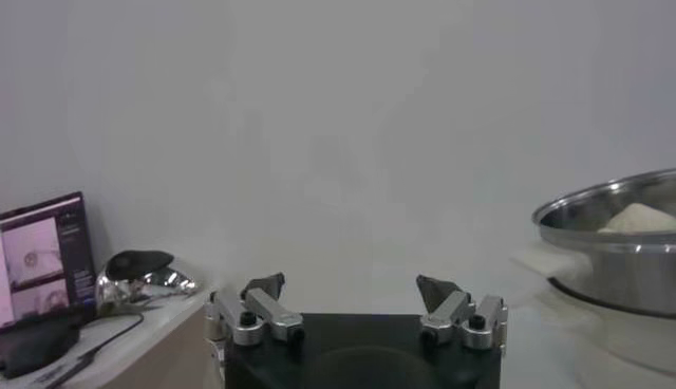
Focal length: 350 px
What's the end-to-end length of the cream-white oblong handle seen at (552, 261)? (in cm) about 7.5 centimeters
